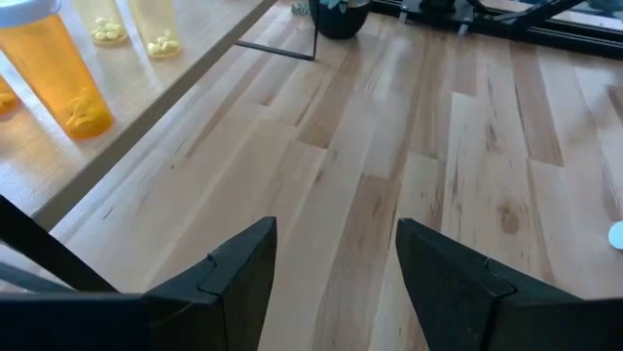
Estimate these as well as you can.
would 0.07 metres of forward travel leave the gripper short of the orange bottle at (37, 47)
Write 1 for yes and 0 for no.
0
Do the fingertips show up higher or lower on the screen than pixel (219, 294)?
higher
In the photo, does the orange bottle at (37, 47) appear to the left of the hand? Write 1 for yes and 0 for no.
1
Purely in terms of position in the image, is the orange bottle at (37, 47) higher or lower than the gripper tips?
higher
